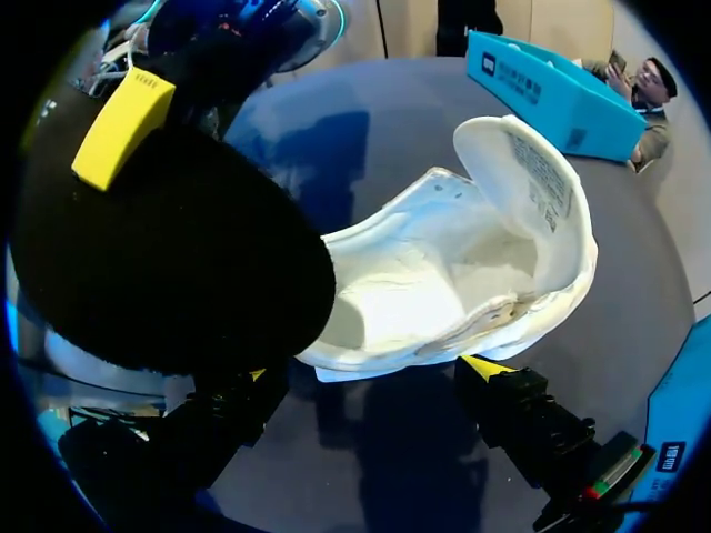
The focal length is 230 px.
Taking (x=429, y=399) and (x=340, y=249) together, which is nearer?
(x=340, y=249)

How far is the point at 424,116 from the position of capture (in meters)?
0.325

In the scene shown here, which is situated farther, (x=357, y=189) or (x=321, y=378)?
(x=357, y=189)

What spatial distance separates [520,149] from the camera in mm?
62

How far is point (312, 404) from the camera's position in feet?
0.589

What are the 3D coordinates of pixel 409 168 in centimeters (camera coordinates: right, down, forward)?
(4.8, -13.3, 27.4)

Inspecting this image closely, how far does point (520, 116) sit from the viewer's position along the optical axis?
0.305 metres

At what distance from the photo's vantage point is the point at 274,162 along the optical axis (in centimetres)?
32.6

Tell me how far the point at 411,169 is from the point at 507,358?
9.41 inches

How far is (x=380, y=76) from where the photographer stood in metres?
0.438

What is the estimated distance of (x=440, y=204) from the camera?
0.127m

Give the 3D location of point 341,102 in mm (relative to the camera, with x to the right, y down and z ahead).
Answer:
(-61, -351, 386)

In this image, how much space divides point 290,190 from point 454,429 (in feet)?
1.082

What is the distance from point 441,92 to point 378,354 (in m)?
0.508

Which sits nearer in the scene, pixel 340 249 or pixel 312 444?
pixel 340 249

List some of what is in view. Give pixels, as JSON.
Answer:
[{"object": "loose shoe", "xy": [444, 278]}]

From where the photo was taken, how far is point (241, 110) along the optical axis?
1.628 feet

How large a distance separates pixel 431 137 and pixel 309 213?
0.694 feet
